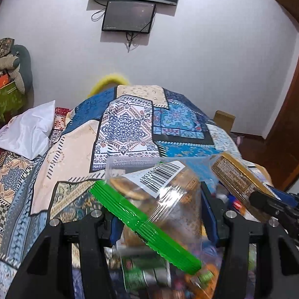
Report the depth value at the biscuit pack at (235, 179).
Roughly 14.7 cm

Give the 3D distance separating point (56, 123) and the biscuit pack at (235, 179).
Roughly 86.3 cm

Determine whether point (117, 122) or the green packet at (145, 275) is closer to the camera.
The green packet at (145, 275)

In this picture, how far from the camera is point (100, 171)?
Roughly 31.9 cm

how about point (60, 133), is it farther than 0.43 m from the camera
Yes

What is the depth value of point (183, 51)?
Roughly 110.4 cm

